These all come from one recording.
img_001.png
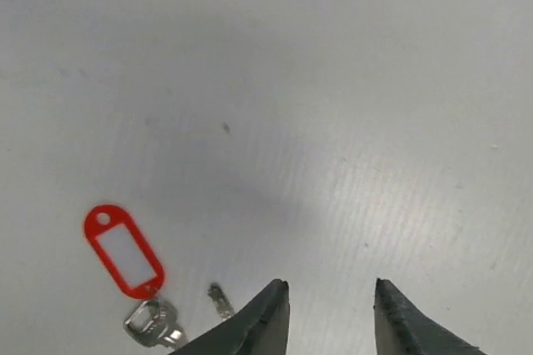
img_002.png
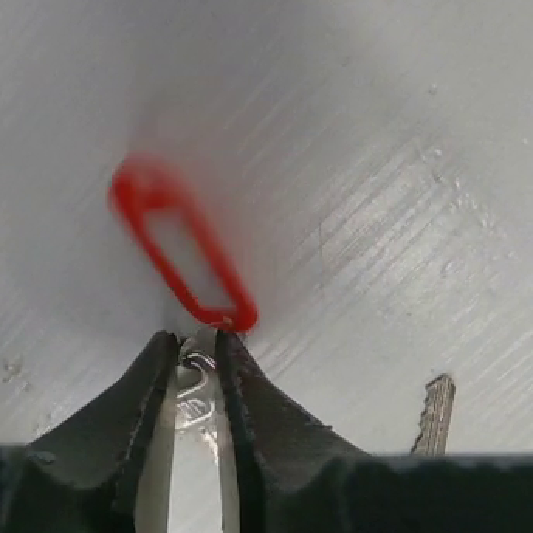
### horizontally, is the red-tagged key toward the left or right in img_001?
left

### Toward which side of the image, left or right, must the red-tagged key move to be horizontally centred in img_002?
right

